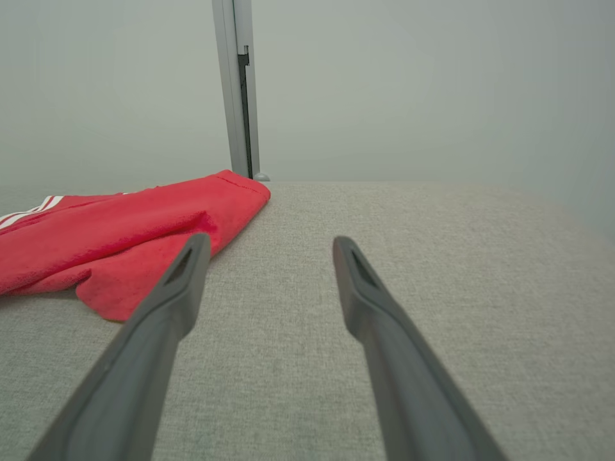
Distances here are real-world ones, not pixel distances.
Operator: I'm wondering how far pixel [458, 127] is from pixel [319, 229]. Tell me briefly.
Robot: It comes to 49.6 centimeters.
Operator: How far is pixel [539, 366] from where the picture was taken? Tell me briefly.
Robot: The depth is 19.8 centimeters.
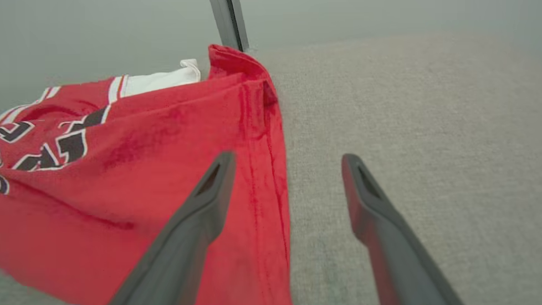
Operator: I'm wondering how far pixel [490, 213] is from pixel [27, 94]. Tell me briefly.
Robot: It comes to 55.3 centimeters.
Operator: How far is pixel [27, 94] from where the picture was taken? Tell me briefly.
Robot: The depth is 39.7 centimeters.
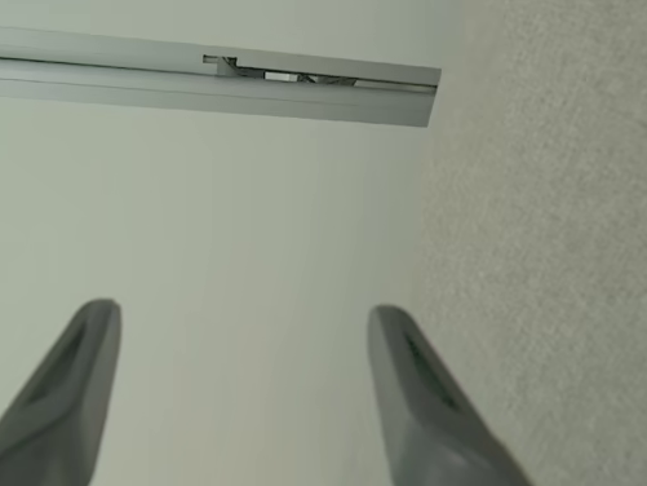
Operator: I'm wondering how far pixel [335, 469] is from pixel [413, 138]. Tell me briefly.
Robot: It comes to 55.9 centimeters.
Operator: How far is pixel [335, 469] from where the picture was taken? Tell me briefly.
Robot: The depth is 100.8 centimeters.
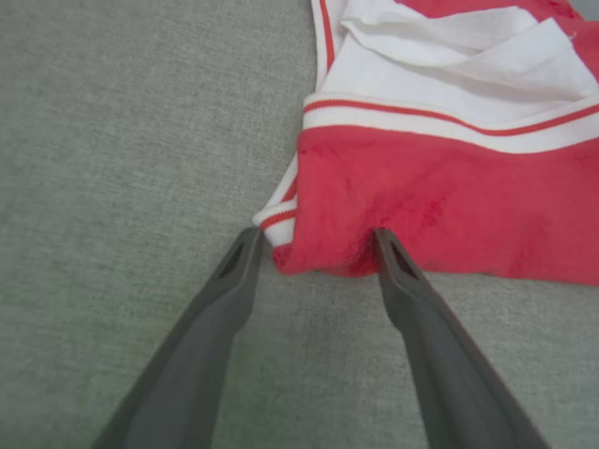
Operator: I'm wondering how far pixel [380, 227] is from pixel [306, 243]. Tell me briefly.
Robot: It comes to 2.9 centimeters.
Operator: How far is pixel [558, 364] from where the picture was taken? Tell me briefly.
Robot: The depth is 11.1 centimeters.
